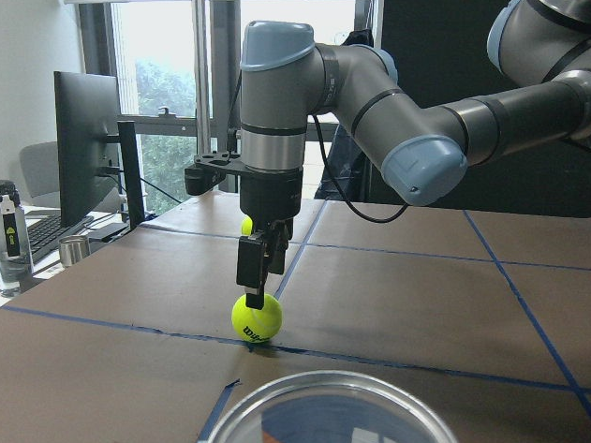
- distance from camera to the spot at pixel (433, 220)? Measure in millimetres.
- 1152 millimetres
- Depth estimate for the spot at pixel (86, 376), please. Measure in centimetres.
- 51.0 centimetres
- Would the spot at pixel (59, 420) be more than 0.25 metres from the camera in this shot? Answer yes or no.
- yes
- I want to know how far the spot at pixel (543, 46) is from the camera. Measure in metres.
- 0.542 metres
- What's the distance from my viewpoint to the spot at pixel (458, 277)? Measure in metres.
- 0.806 metres
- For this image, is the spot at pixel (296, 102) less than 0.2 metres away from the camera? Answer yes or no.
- no
